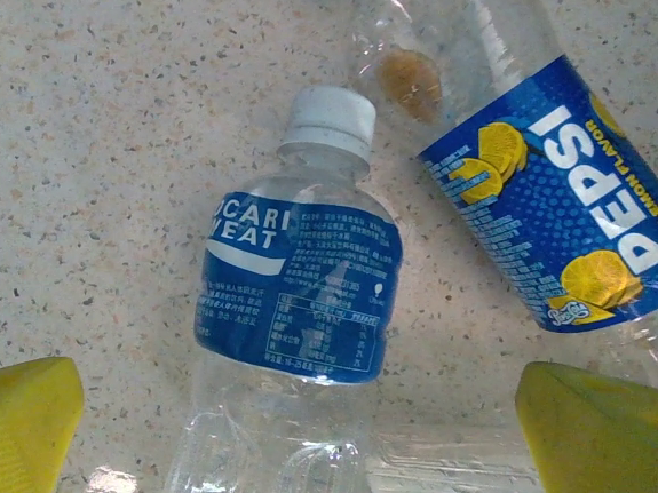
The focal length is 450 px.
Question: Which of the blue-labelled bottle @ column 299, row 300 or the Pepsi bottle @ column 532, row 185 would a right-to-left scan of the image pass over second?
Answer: the blue-labelled bottle

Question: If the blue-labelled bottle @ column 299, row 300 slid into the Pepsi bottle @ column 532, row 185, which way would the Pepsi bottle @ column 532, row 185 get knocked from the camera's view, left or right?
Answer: right

